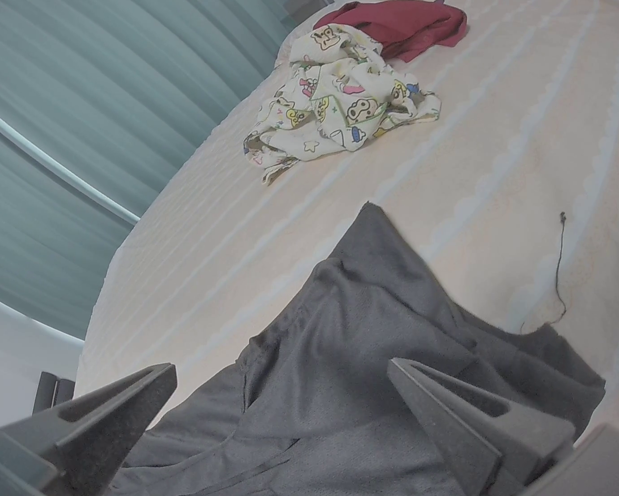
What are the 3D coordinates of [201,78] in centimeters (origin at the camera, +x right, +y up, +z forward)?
(-60.6, 100.9, 109.1)

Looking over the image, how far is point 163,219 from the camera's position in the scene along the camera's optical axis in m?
0.714

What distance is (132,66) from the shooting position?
85.4 centimetres

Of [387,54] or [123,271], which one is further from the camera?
[123,271]

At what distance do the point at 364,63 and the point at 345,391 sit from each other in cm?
33.6

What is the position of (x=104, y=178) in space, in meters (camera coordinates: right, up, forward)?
(-1.289, 0.452, 1.100)

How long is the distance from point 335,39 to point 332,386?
0.426 meters

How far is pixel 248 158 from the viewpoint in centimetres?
36.9

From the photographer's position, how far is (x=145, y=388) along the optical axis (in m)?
0.059

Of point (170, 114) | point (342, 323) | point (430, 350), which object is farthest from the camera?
point (170, 114)

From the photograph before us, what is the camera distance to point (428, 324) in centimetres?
12.9

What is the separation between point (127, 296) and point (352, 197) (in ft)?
2.299

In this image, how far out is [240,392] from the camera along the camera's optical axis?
0.182 m

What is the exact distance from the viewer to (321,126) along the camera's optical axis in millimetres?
302

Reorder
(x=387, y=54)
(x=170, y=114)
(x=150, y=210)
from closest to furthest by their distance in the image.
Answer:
1. (x=387, y=54)
2. (x=150, y=210)
3. (x=170, y=114)

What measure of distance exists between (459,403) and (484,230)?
14.5 centimetres

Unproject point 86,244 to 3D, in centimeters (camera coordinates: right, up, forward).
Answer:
(-162.4, 3.0, 123.3)

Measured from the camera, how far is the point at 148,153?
1169 mm

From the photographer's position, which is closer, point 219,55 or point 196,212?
point 196,212

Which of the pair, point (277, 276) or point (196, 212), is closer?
point (277, 276)

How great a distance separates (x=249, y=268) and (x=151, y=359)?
0.251m

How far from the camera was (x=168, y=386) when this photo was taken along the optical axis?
0.074 m

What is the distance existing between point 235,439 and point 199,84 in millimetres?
1587
